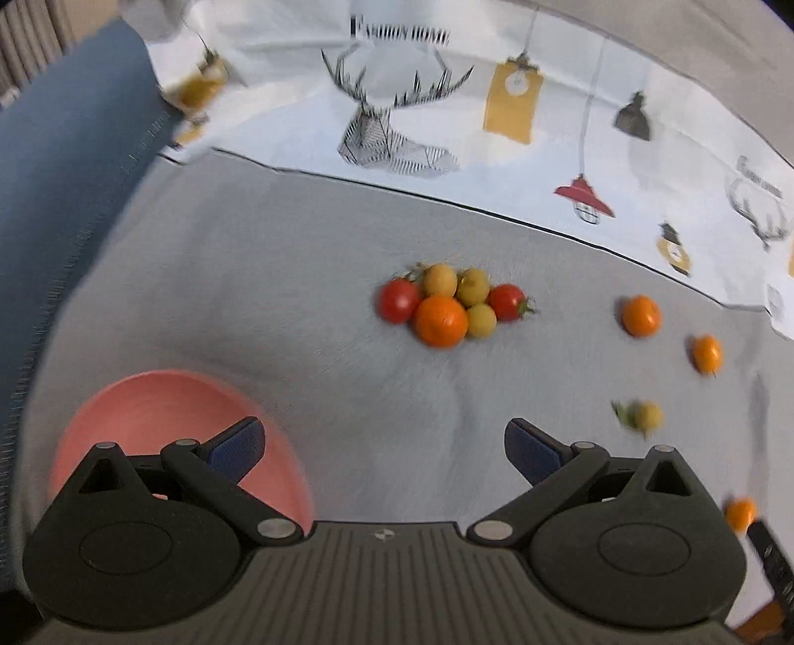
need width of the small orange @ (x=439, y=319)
approx. 3.9 centimetres
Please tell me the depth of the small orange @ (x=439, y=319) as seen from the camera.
approx. 25.8 centimetres
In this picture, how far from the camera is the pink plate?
approx. 21.5 centimetres
